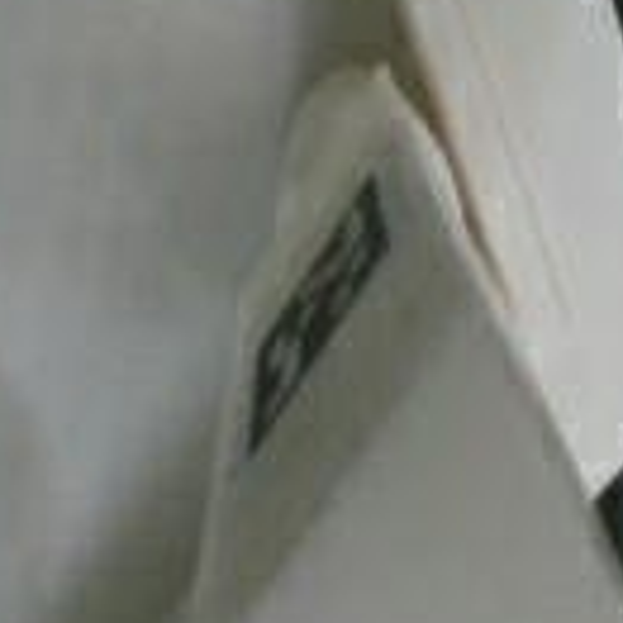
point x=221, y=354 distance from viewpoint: 0.159 m
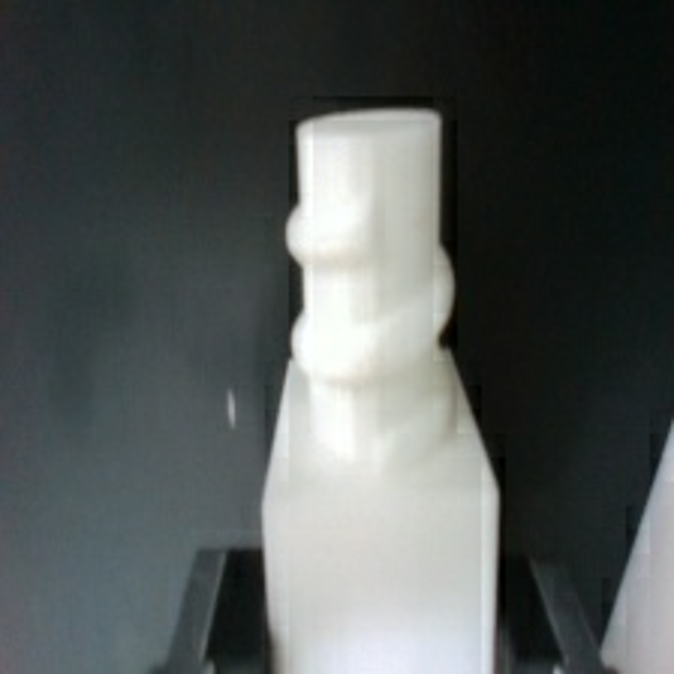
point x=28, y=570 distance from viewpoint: 0.103 m
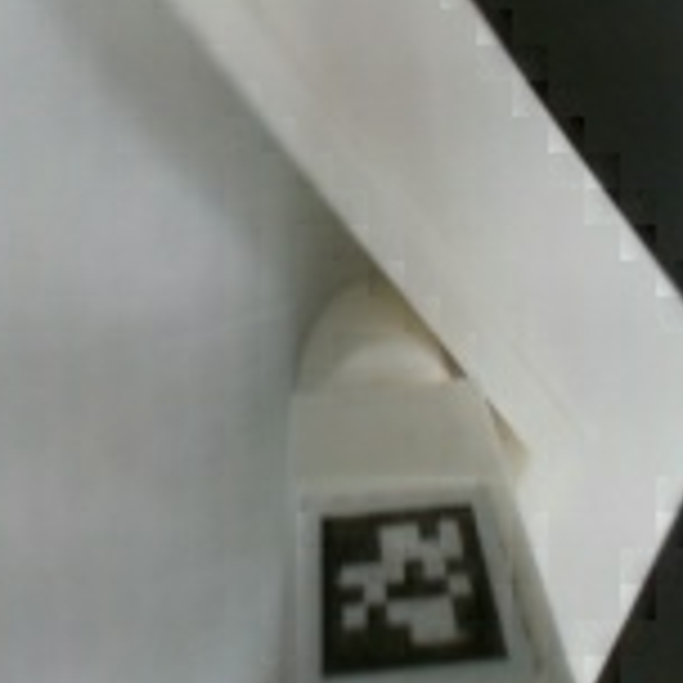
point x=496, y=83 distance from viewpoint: 0.112 m
